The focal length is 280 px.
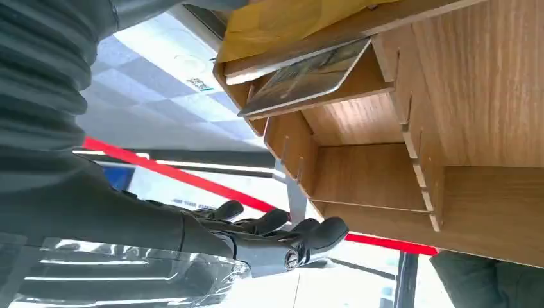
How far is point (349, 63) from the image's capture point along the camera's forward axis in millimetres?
96

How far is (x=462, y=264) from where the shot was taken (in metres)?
0.673

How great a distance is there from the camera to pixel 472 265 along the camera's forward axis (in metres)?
0.663

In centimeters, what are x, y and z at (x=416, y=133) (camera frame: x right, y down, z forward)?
(7.2, -1.2, 13.9)

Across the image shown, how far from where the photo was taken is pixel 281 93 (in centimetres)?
11.2

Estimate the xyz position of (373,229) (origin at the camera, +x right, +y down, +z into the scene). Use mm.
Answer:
(82, 60, 224)

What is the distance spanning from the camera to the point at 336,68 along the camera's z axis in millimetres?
99

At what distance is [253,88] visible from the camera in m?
0.186

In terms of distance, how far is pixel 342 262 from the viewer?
309.3 cm

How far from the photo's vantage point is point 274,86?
0.411 feet

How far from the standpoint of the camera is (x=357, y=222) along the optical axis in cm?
23.5
